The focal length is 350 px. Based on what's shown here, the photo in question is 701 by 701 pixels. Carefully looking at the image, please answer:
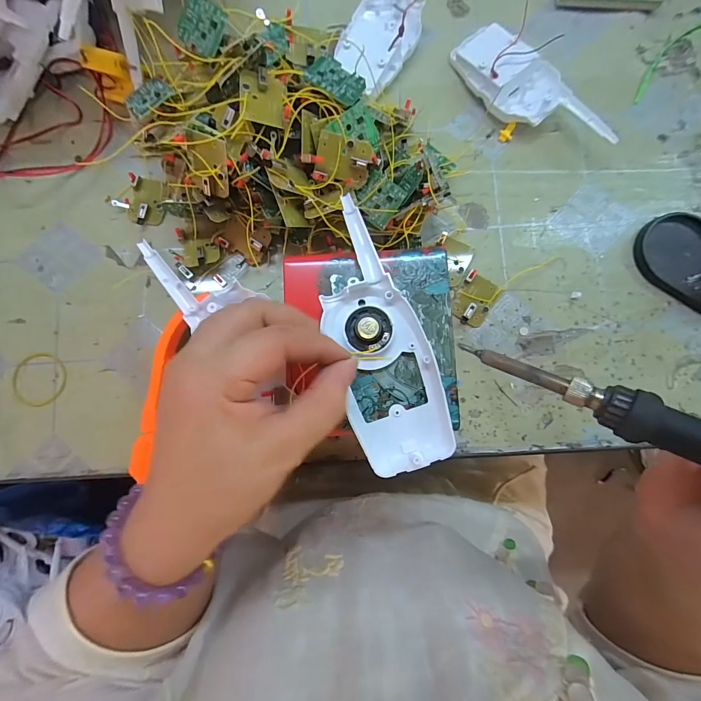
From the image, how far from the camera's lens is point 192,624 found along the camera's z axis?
0.762 feet

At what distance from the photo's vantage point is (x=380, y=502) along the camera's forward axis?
0.310m

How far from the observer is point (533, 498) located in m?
0.418

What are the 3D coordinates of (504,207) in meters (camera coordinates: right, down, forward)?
(0.142, -0.132, 0.323)

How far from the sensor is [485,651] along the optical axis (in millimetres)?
186

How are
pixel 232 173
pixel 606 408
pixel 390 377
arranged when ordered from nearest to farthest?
pixel 606 408 → pixel 390 377 → pixel 232 173

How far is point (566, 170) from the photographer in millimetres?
324

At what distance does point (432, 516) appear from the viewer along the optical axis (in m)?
0.314

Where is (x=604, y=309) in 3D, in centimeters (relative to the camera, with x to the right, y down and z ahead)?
(22.4, -3.6, 30.9)

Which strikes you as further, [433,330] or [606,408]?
[433,330]

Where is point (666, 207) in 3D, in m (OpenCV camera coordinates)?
(0.288, -0.131, 0.320)

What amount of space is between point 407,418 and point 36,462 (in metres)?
0.334

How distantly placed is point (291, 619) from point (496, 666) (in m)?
0.111

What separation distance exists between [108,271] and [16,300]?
0.090 metres

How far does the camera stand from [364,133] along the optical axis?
279mm

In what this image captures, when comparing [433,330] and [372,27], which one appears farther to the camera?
[372,27]

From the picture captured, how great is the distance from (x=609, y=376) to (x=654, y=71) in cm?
29.7

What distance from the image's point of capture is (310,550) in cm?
25.9

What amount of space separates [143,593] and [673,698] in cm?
31.0

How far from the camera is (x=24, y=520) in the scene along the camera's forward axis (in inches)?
16.08

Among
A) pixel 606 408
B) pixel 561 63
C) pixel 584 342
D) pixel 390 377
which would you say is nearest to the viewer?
pixel 606 408

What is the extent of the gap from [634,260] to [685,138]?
0.423 ft

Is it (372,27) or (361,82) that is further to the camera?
(372,27)
